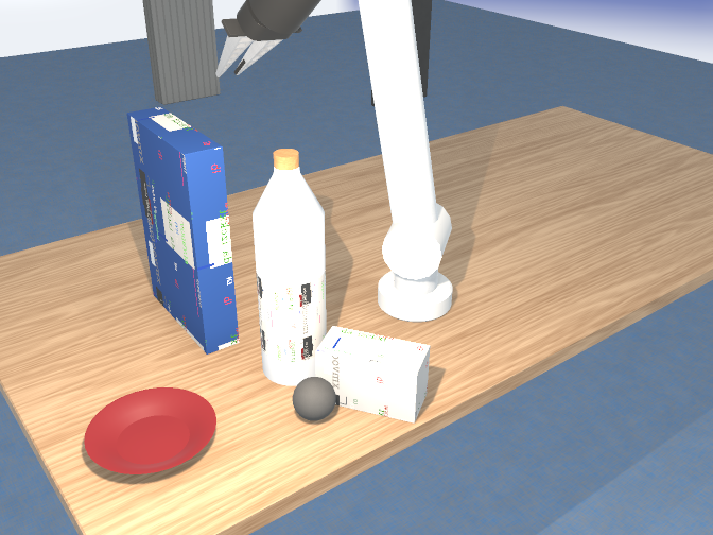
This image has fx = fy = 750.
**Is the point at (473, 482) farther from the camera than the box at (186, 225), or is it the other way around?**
Given the point at (473, 482) and the box at (186, 225), the farther one from the lens is the point at (473, 482).

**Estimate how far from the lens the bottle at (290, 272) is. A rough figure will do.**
Along the camera's viewing axis, the bottle at (290, 272) is 36 inches out.

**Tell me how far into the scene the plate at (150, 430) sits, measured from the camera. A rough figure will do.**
The plate at (150, 430) appears at a camera distance of 36 inches.

